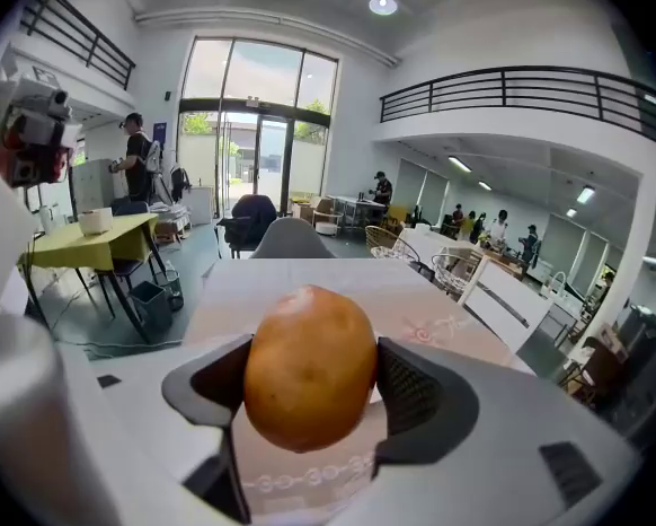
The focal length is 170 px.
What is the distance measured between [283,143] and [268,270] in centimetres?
403.1

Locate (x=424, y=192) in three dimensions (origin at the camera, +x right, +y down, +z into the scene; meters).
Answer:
(3.252, -2.333, 5.046)

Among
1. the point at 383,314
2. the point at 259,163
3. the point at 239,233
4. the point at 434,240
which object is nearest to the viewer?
the point at 383,314

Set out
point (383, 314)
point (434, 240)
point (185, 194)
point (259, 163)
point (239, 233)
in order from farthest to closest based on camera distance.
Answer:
1. point (259, 163)
2. point (185, 194)
3. point (434, 240)
4. point (239, 233)
5. point (383, 314)

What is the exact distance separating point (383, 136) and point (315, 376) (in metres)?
4.755

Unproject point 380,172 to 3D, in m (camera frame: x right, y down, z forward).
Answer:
(1.406, -2.388, 4.078)

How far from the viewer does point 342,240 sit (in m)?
3.259

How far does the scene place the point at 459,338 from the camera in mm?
335

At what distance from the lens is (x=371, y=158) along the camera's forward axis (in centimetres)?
397.7

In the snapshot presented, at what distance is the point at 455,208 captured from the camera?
520.5 cm

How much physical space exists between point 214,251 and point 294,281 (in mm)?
2328

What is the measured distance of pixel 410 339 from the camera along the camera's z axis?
325 millimetres

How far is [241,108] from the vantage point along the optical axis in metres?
2.525

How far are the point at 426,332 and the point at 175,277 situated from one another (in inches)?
74.46

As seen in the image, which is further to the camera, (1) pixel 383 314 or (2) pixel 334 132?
(2) pixel 334 132

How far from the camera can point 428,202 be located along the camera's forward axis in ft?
17.367

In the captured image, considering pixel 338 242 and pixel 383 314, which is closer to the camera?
pixel 383 314

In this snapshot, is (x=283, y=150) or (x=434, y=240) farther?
(x=283, y=150)

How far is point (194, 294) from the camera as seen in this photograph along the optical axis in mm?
1411

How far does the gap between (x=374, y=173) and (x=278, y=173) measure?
8.261 feet

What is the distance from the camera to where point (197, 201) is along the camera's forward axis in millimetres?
2738

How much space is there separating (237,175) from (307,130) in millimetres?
1952

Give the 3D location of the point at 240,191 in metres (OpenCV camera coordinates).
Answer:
(-1.999, -1.641, 3.439)
